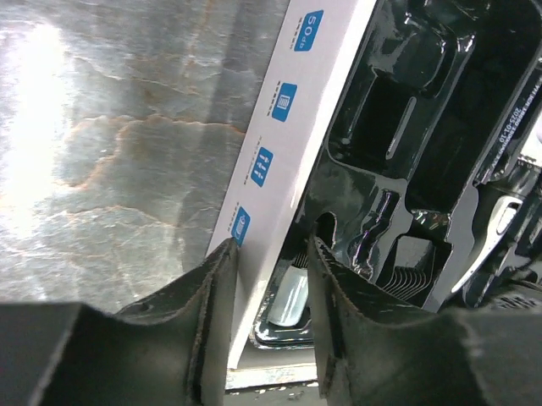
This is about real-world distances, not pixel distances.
From the spot at (x=82, y=281) to the spot at (x=185, y=185) it is 2.8 inches.
Relative to the camera, the spot at (x=185, y=185) sits at a depth of 6.7 inches.
Relative to the camera, the spot at (x=82, y=281) sits at a depth of 6.6 inches.
As for the spot at (x=201, y=328) and the spot at (x=140, y=156), the farther away is the spot at (x=140, y=156).
